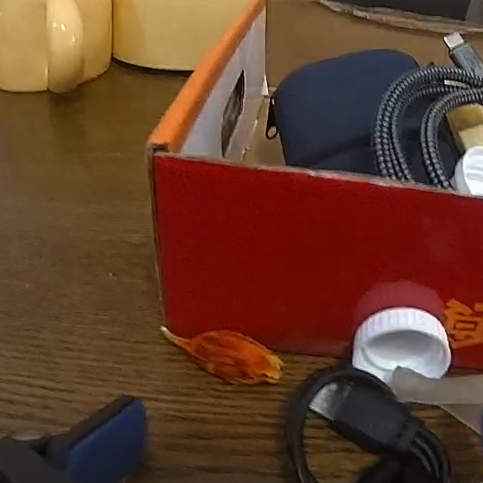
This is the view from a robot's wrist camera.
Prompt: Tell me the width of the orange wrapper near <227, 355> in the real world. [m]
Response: roughly 0.015 meters

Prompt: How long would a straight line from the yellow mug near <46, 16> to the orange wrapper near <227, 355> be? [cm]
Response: Straight line: 25.8 centimeters.

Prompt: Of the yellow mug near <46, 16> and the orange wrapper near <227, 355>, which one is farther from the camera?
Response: That's the yellow mug.

